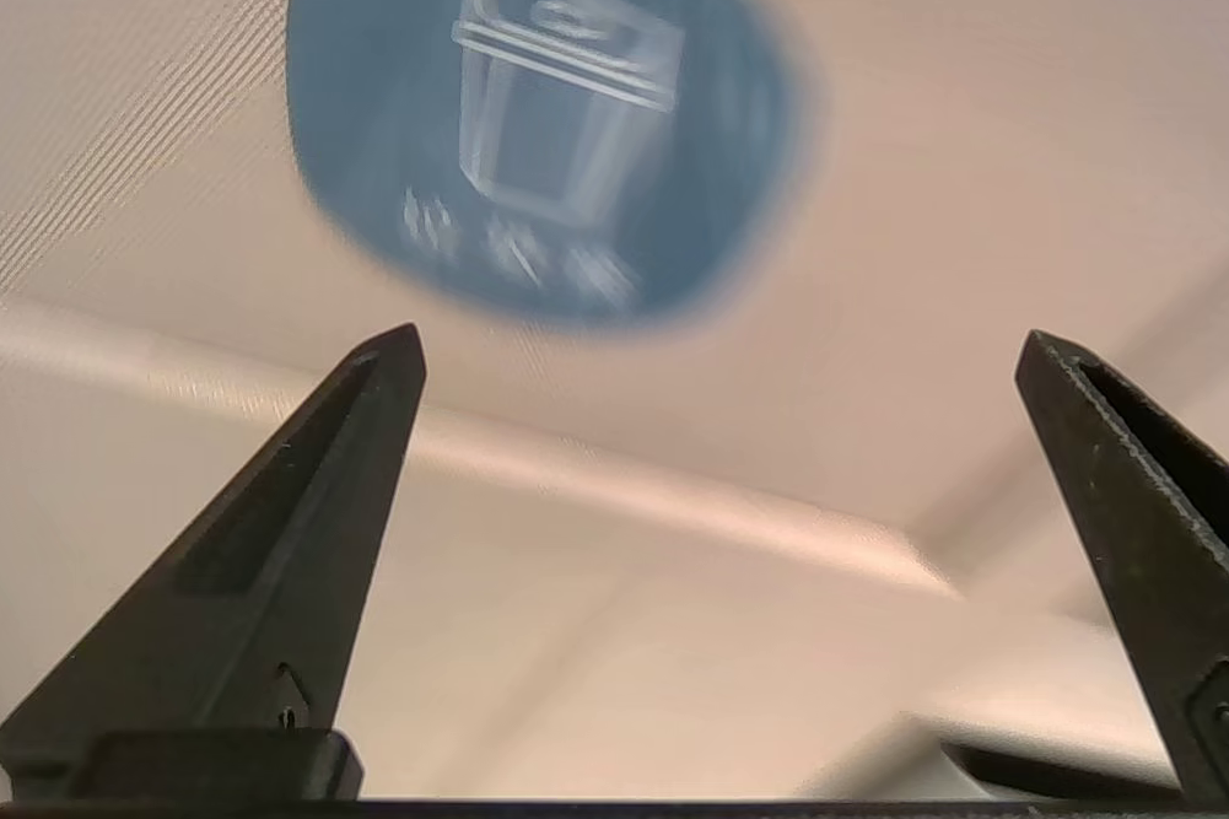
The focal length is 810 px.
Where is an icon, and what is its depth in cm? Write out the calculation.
Position in the image: (546, 130)
Opposite edges: (461, 85), (671, 135)
Size in pixels = √((671 − 461)² + (135 − 85)²) = 216 px
Physical size ≈ 4.0 cm
Distance from the camera = focal length × physical size ÷ size in pixels = 810 × 4.0 ÷ 216 = 15.0 cm
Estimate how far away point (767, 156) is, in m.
0.16
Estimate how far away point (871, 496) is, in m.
0.24
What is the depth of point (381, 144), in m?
0.16
